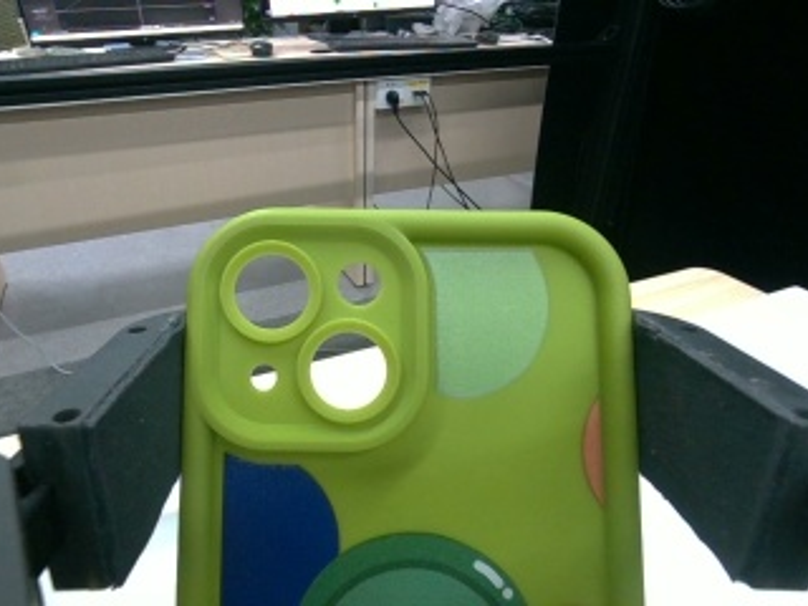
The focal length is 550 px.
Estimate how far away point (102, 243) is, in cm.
218.1
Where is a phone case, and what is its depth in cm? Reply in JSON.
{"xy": [412, 468], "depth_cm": 8.8}
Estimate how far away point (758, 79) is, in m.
1.03
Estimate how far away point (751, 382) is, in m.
0.07
